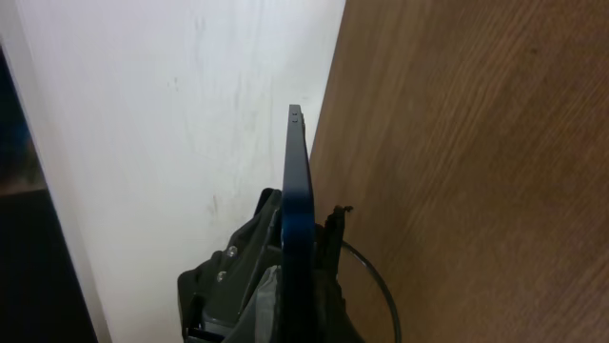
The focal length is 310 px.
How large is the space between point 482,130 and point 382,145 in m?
0.136

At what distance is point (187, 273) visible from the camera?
30.9 centimetres

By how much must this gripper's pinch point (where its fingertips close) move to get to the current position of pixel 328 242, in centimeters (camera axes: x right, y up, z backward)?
(1.5, -0.5, -7.8)

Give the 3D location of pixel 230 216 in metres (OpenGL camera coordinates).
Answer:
(-0.129, -0.084, -0.560)

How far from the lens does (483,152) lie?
0.295m

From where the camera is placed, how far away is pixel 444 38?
31.5 centimetres

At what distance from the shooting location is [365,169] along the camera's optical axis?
445 mm

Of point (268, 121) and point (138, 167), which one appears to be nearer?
point (138, 167)

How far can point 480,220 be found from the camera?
306 mm

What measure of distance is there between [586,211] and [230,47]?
400 mm

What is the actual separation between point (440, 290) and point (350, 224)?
16.7cm

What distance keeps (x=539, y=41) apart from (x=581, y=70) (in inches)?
1.53

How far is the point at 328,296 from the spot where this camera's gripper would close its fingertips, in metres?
0.024

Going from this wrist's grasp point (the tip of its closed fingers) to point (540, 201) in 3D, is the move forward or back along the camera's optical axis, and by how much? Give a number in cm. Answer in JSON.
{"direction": "forward", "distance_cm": 16.4}

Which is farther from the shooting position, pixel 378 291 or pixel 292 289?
pixel 378 291

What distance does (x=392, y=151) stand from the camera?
1.298 ft

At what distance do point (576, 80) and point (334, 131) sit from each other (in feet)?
1.017

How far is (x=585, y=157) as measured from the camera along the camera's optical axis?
0.229m

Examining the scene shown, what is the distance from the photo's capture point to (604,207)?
22.3cm

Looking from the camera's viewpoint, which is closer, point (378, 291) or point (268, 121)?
point (378, 291)

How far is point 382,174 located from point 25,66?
0.419m

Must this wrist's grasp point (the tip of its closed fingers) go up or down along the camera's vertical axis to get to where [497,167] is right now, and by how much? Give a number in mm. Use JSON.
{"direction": "up", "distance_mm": 38}

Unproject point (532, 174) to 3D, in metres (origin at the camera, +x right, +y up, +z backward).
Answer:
(0.197, -0.004, -0.261)

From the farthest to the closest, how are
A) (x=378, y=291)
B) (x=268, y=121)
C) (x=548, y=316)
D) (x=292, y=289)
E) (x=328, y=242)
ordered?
(x=268, y=121) > (x=378, y=291) > (x=548, y=316) > (x=328, y=242) > (x=292, y=289)

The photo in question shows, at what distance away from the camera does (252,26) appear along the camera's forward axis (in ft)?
1.308

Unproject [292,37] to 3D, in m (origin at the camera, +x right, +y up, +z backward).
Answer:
(-0.013, 0.186, -0.432)

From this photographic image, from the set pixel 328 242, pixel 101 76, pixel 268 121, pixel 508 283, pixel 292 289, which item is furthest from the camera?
pixel 268 121
